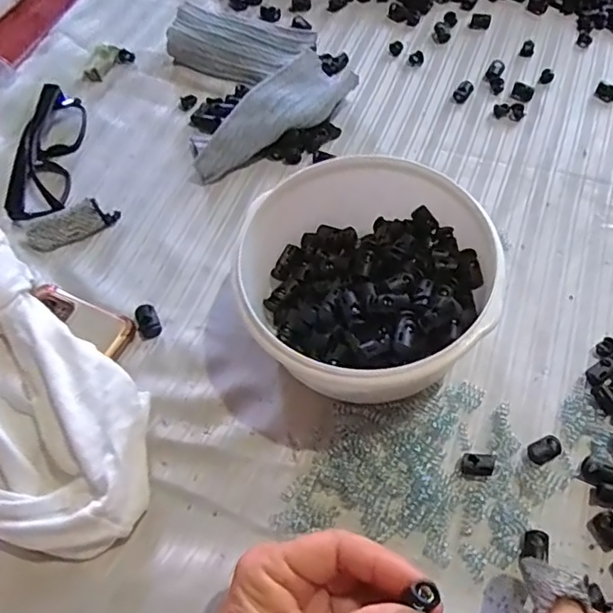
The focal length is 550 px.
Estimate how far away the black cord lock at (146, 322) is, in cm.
39.4
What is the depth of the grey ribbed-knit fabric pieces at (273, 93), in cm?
50.1
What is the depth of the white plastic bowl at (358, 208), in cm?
37.2
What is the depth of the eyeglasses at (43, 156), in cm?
45.3
